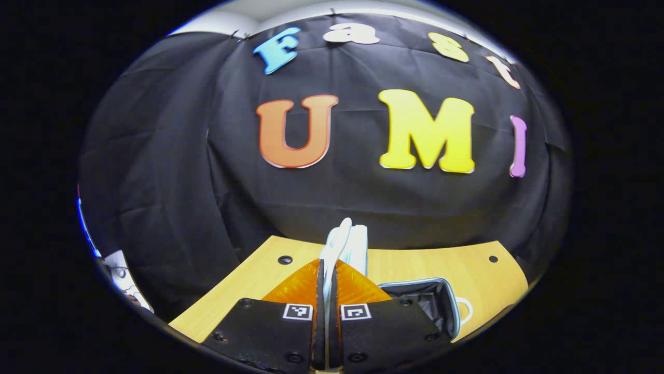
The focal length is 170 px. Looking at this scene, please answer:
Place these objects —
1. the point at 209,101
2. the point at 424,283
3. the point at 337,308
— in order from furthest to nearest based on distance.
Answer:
the point at 209,101
the point at 424,283
the point at 337,308

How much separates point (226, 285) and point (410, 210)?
627 millimetres

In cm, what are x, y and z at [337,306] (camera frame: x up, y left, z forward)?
(-7.3, -0.4, 6.9)

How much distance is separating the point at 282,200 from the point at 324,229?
0.646ft

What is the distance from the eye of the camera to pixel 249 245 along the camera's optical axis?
2.213 ft

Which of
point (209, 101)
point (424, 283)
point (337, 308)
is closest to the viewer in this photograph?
point (337, 308)

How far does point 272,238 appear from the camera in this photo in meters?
0.608

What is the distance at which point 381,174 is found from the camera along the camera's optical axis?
1.601 feet

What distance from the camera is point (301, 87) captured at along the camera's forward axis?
1.605 feet

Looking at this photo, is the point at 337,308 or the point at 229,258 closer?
the point at 337,308

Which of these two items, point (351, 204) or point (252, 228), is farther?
point (252, 228)

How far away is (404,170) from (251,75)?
2.537 feet

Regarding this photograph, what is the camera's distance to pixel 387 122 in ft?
1.471

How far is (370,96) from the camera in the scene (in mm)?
442

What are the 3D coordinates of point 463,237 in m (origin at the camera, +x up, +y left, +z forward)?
(-0.220, -0.526, 0.470)

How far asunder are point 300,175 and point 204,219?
47.5 centimetres

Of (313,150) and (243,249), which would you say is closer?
(313,150)

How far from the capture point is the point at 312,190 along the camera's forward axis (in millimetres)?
553

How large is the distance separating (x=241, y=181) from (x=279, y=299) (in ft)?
2.020

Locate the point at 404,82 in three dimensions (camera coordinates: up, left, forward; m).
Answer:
(0.404, -0.244, 0.400)

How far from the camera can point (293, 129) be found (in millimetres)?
527

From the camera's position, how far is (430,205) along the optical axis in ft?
1.533

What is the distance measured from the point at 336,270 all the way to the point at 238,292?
15.93 inches
